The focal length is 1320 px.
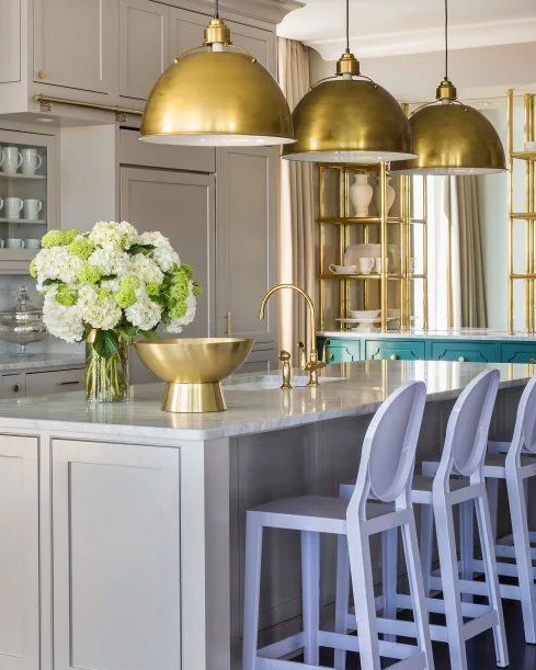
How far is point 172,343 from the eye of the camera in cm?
383

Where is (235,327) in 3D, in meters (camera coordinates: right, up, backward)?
(-0.18, 0.04, -7.34)

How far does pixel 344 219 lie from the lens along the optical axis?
8.89 meters

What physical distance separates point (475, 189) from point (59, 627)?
7.84 meters

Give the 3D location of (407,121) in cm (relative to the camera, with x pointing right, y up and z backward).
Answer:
(52, 80, -495)

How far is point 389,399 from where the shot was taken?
3.68 metres

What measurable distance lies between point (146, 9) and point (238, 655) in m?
3.64

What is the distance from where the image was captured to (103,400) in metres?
4.18

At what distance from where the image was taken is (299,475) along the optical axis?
14.7 ft

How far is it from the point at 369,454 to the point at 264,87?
3.85 ft

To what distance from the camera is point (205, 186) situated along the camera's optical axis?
7.10m

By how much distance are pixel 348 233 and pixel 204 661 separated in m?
5.94

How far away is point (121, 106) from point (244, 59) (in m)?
2.53

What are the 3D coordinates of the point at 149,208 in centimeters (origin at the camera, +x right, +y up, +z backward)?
(-60, 64, -671)

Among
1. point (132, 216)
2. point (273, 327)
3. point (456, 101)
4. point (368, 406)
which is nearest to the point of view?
point (368, 406)

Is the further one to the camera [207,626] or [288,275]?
[288,275]

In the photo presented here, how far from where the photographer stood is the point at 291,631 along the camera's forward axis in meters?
4.46

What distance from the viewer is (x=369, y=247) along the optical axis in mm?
8885

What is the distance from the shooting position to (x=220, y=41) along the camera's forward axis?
13.4 ft

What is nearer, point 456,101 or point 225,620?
point 225,620

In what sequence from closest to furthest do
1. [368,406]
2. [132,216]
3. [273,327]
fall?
[368,406]
[132,216]
[273,327]

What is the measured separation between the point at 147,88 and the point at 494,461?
104 inches
